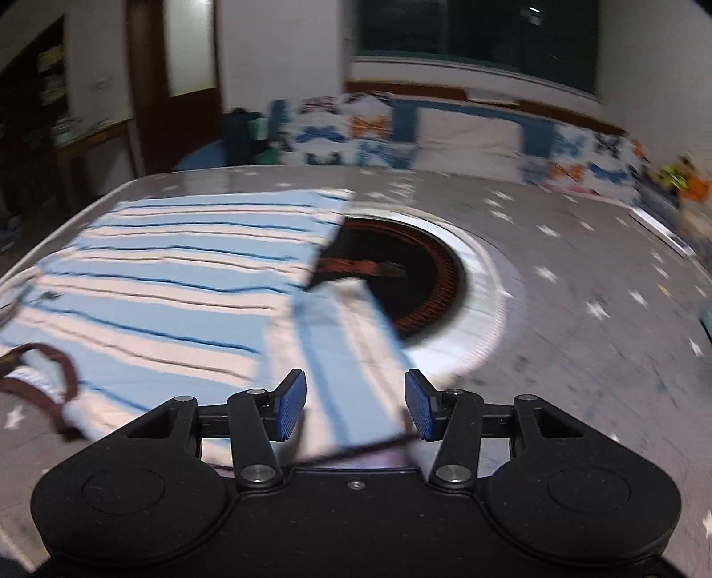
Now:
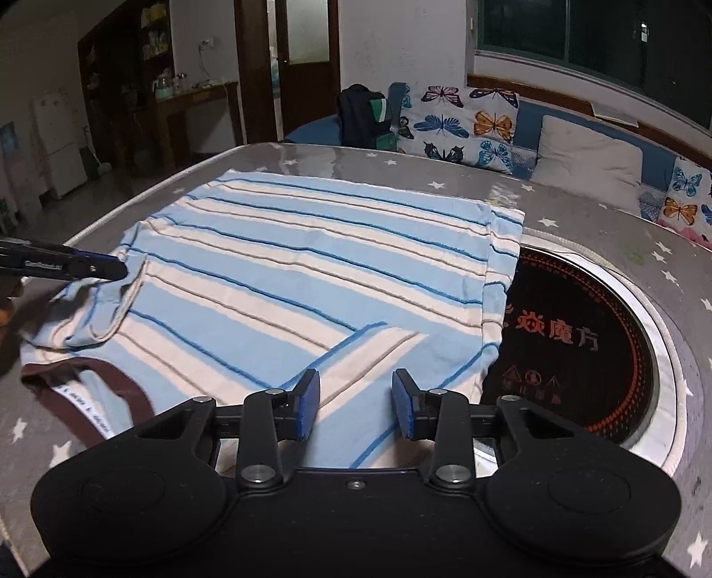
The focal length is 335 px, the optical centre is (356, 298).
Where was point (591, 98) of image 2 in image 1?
[469, 85]
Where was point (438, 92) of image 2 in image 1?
[314, 103]
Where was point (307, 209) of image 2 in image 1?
[179, 220]
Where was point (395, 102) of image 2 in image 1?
[274, 119]
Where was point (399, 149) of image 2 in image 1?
[279, 162]
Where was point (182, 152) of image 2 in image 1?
[84, 195]
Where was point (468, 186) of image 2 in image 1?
[312, 180]
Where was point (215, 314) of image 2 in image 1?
[113, 300]
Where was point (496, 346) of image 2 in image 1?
[304, 282]
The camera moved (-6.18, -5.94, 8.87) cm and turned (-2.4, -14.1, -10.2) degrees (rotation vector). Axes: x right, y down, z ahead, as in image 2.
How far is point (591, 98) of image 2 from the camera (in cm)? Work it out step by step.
Match in image 1: (469, 85)
Lens distortion: too large to triangulate
Depth by eye ≈ 154.6 cm
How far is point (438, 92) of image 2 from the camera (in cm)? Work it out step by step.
Match in image 1: (314, 103)
Lens distortion: too large to triangulate
Depth by eye ≈ 143.7 cm
